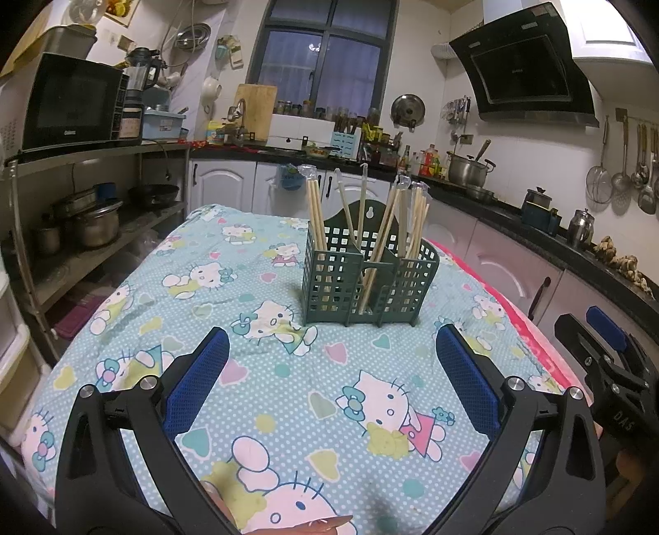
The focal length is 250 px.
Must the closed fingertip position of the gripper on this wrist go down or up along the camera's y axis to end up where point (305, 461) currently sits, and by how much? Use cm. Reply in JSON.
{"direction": "down", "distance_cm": 12.6}

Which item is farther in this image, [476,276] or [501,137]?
[501,137]

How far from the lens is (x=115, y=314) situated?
0.25m

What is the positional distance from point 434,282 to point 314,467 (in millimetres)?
452

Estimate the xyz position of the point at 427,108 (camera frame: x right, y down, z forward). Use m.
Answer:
(0.845, -1.318, 1.773)

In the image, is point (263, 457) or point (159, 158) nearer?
point (263, 457)

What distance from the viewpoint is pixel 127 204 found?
106.4 centimetres

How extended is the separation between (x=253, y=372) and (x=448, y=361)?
0.20 metres

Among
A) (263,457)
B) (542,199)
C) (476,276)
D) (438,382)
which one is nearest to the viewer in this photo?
(263,457)

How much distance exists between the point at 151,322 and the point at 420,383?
338mm

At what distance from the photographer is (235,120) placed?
4.956ft

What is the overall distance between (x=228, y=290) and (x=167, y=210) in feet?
3.64

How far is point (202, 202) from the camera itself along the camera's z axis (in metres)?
1.38

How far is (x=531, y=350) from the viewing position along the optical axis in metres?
0.33

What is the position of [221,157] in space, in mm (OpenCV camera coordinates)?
(-626, -607, 1300)

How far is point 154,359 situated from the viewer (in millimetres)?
209

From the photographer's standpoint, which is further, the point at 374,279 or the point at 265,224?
the point at 265,224

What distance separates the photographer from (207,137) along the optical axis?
5.310ft

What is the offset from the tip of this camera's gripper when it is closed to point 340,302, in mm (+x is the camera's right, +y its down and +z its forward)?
(15, 18, 200)

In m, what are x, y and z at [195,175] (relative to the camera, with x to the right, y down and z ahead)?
(-0.805, -0.521, 1.309)

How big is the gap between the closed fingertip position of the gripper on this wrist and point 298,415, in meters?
0.13

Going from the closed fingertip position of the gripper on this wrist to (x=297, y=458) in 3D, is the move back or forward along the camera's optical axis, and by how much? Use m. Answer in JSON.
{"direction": "forward", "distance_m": 0.028}

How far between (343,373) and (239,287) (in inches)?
8.35

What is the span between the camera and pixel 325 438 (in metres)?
0.18

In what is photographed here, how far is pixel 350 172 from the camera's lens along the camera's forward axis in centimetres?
144.7

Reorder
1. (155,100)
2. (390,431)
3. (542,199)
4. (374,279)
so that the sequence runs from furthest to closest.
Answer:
(155,100)
(542,199)
(374,279)
(390,431)

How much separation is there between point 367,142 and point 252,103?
0.95 metres
